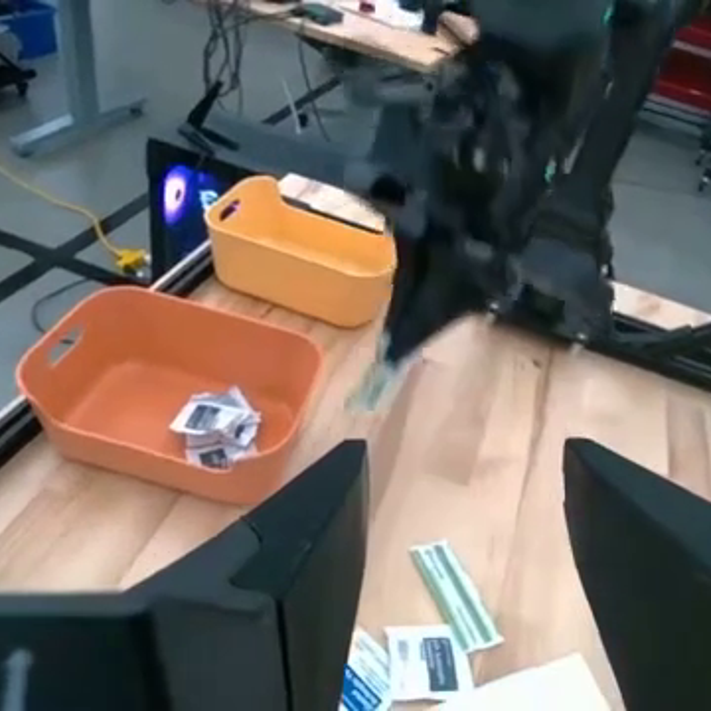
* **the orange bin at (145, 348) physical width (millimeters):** 211
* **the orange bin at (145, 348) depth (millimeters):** 567
